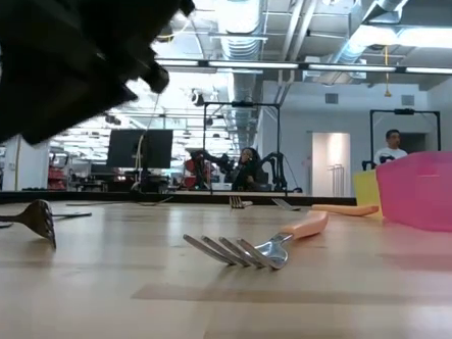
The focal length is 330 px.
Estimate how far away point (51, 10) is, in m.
0.13
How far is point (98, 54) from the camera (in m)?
0.24
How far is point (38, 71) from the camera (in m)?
0.18
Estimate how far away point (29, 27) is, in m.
0.12
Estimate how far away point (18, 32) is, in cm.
12.4
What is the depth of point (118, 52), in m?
0.21
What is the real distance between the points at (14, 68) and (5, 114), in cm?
2.8
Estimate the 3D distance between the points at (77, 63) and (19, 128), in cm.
5.8
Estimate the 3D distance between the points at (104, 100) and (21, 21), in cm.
11.8
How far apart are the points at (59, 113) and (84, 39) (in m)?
0.10
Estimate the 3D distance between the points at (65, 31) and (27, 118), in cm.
7.6
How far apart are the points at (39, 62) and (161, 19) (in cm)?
7.3
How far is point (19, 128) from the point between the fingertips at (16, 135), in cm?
2.7
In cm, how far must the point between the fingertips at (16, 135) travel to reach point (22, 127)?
2.9
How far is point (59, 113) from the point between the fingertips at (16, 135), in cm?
3.0
